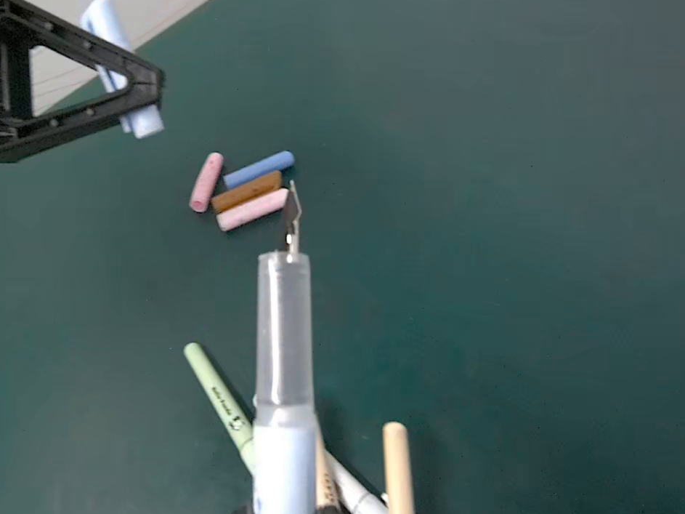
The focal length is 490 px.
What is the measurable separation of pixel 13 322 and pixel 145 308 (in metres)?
0.122

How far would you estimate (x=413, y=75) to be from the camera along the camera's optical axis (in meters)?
0.444

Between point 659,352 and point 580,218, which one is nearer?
point 659,352

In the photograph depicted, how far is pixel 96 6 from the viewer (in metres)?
0.203

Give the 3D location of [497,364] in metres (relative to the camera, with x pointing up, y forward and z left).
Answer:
(-0.052, 0.266, -0.079)

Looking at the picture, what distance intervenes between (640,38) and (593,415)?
30.1 centimetres

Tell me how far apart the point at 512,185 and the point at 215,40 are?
41.8cm

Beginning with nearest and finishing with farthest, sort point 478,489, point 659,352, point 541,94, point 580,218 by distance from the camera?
point 478,489 < point 659,352 < point 580,218 < point 541,94

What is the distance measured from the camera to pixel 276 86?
48.6 cm

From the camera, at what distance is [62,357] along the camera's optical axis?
1.076ft

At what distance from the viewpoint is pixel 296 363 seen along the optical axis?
0.090 metres

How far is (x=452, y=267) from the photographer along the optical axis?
309 mm

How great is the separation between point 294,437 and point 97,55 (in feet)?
0.605

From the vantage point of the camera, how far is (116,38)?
0.673ft

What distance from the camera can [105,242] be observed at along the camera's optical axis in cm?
39.6

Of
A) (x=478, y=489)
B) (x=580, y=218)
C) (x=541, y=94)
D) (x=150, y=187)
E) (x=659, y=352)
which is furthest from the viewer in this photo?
(x=150, y=187)

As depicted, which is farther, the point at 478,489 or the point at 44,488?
the point at 44,488

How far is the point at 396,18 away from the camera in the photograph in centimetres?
51.2

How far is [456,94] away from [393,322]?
0.208 meters

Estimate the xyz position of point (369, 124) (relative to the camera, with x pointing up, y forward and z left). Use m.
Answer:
(0.103, 0.415, -0.020)

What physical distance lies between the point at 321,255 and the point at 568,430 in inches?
6.70

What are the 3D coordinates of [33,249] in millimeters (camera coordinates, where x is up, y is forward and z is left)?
(6, 412, 279)

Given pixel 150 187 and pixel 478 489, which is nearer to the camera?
pixel 478 489
